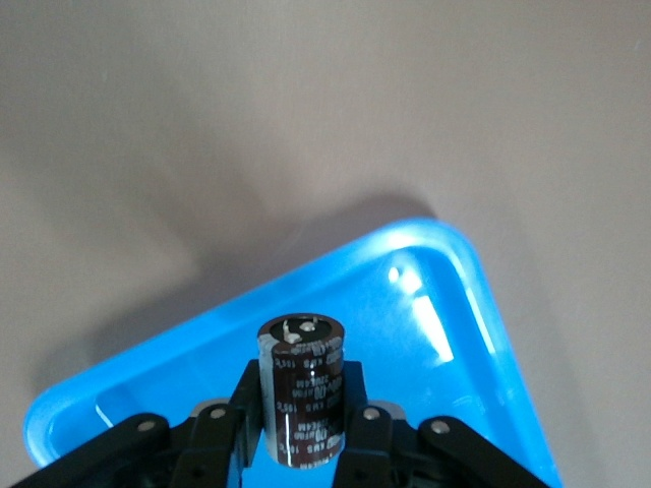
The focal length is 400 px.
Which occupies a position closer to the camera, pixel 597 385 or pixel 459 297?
pixel 459 297

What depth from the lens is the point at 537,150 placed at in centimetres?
21.6

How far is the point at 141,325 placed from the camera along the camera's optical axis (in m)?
0.23

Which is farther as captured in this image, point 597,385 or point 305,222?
point 597,385

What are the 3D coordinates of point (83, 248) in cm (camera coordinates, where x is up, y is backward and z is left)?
(0.0, -21.1, 13.2)

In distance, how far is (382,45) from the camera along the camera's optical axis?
195 millimetres

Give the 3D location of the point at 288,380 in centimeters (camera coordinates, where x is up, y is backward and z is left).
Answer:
(-4.4, -13.0, 1.3)

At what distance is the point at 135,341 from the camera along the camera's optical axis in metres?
0.23

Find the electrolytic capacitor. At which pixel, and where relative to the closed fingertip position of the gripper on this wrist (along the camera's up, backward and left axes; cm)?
(301, 392), offset (1.4, 3.3, -0.1)

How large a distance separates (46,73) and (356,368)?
0.650 feet

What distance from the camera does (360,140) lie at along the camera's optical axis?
0.679 ft

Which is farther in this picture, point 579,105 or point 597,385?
point 597,385

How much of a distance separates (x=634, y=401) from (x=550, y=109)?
8.34 inches

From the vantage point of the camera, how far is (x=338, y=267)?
18.9cm

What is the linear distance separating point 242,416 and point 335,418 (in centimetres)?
3.4

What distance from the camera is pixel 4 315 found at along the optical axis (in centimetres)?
21.8

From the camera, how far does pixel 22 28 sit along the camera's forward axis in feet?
0.59

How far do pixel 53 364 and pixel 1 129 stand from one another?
0.432ft
